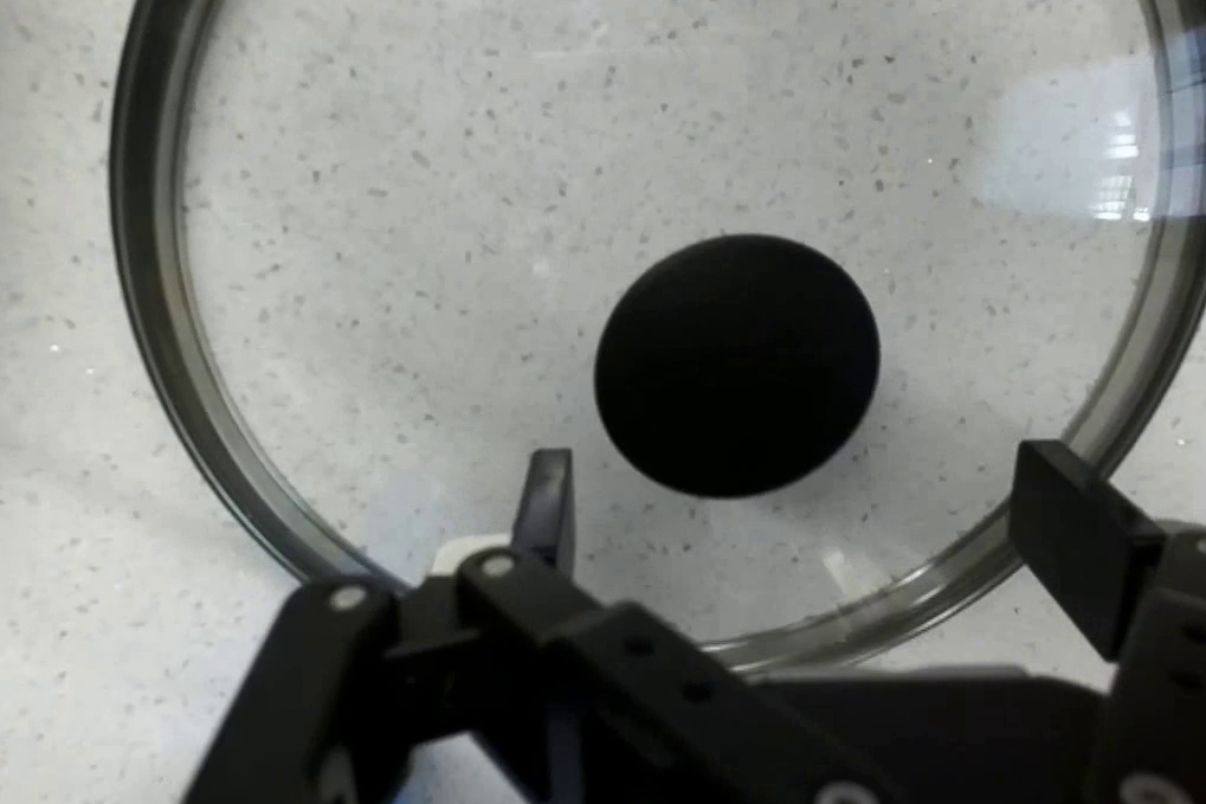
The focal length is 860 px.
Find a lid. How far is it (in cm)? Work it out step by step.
Location: (406, 190)
Endpoints: (133, 317), (1197, 317)
Size in pixels = 1197 − 133 = 1064 px
Physical size ≈ 28.3 cm
Distance = focal length × physical size ÷ size in pixels = 860 × 28.3 ÷ 1064 = 22.9 cm
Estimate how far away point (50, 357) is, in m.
0.226
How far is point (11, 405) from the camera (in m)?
0.231
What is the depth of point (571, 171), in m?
0.218
